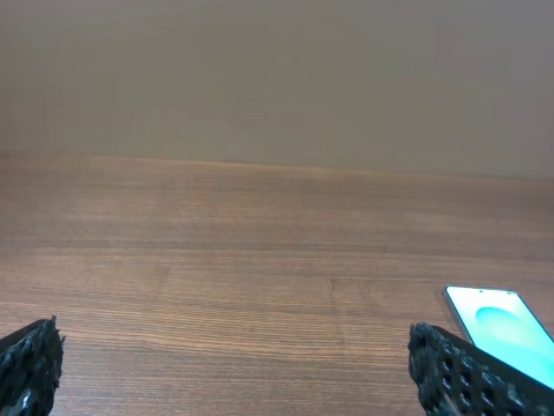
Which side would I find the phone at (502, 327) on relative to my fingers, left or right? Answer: My answer: right.
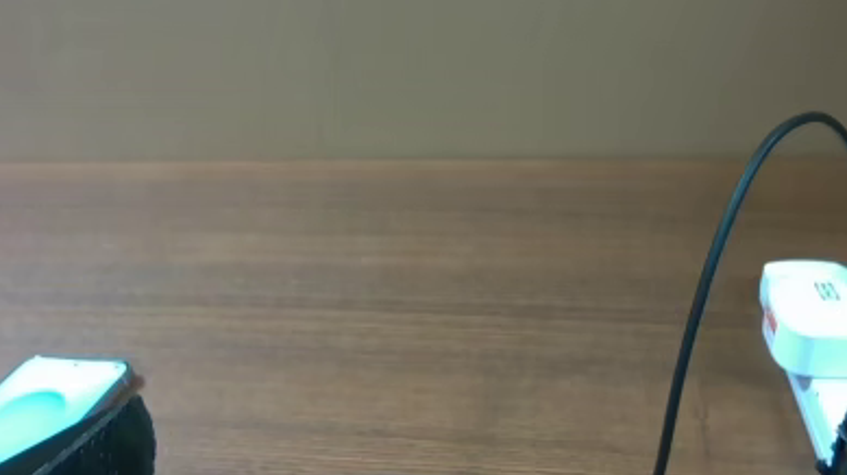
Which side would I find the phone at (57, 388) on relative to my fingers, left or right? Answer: My answer: left.
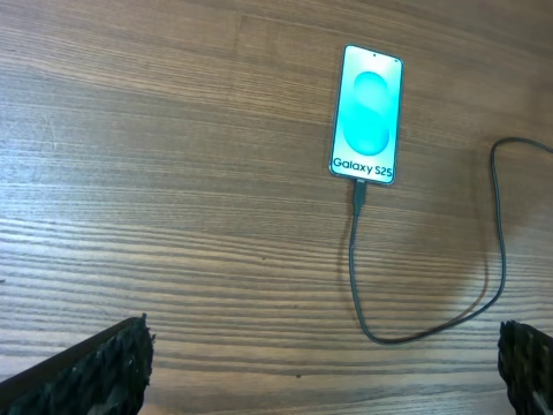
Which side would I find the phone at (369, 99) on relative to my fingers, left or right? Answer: My answer: right.
